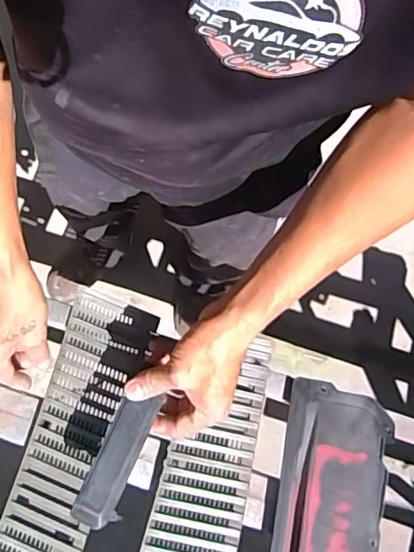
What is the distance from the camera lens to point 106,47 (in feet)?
0.93

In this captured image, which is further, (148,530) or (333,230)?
(148,530)

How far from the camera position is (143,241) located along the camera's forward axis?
142.1 centimetres

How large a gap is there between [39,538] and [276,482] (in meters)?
0.25

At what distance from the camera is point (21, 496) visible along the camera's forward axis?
55.7 centimetres

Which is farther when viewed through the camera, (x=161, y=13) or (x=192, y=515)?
(x=192, y=515)

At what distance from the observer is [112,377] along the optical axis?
0.59m

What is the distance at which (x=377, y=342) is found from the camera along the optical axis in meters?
1.46

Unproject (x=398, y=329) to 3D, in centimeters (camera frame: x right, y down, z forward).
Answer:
(49.7, 12.8, 146.4)

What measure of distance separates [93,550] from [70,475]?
0.243 ft

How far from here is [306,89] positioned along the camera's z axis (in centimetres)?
28.2

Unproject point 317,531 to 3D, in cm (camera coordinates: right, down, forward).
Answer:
(10.5, 24.8, 57.3)

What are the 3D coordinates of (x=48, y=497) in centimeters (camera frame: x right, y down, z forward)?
(-16.8, 22.7, 56.2)

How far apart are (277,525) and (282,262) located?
295 millimetres

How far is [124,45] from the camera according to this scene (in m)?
0.28

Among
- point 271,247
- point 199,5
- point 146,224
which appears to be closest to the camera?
point 199,5

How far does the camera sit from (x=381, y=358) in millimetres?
1450

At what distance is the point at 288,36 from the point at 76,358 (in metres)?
0.44

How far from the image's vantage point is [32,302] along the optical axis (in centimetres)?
49.0

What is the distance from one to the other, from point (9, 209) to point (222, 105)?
241mm

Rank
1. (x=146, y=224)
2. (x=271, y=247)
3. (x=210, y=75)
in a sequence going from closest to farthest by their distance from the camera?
(x=210, y=75) → (x=271, y=247) → (x=146, y=224)

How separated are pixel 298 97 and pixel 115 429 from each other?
350 millimetres

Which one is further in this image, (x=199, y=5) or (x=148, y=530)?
(x=148, y=530)
